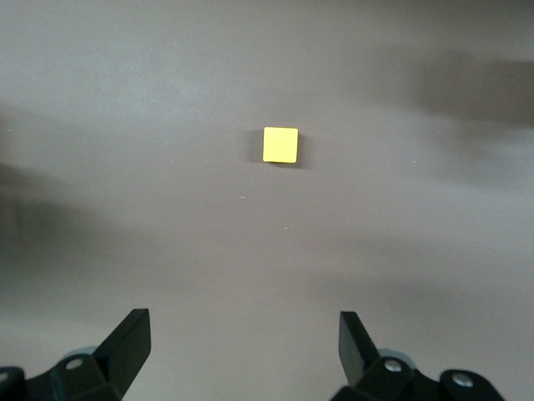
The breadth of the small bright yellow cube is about 1.9 inches.
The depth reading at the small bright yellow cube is 18.7 inches.
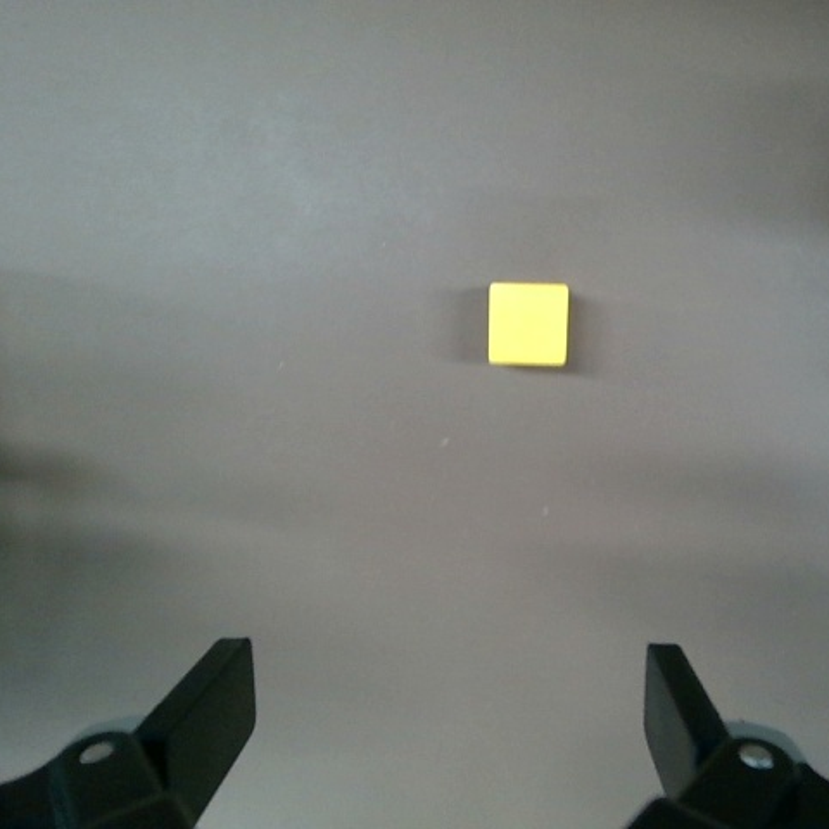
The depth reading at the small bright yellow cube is 16.5 inches.
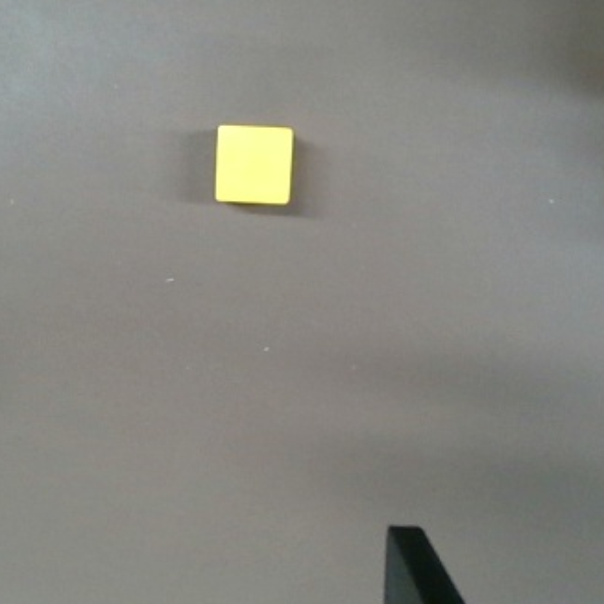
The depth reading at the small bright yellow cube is 18.5 inches.
